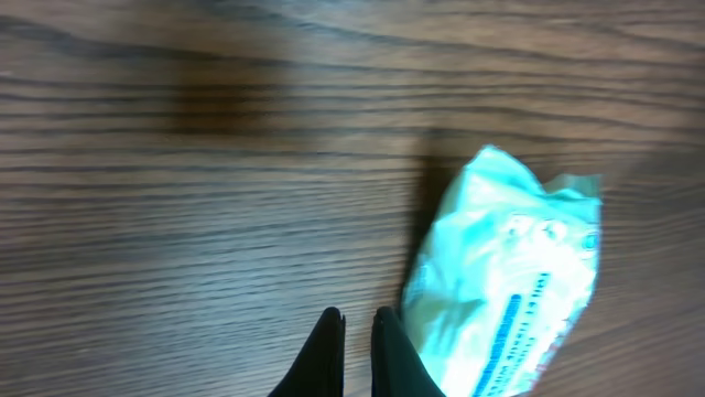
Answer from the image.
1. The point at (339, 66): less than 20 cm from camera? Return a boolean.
true
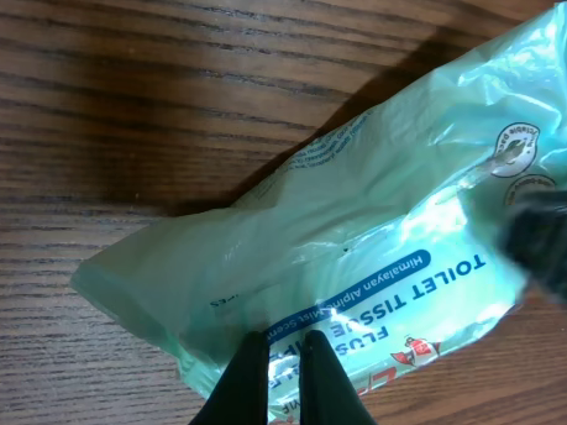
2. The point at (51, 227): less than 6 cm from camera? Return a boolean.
false
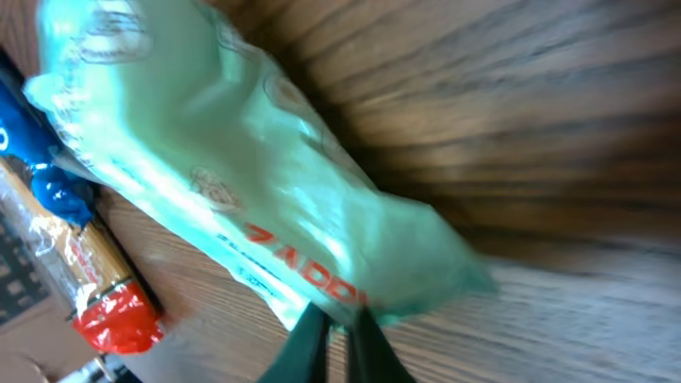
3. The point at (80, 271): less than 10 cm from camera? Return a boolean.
false
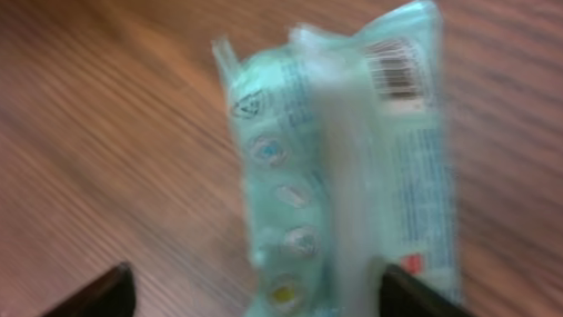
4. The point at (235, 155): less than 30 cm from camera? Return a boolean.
true
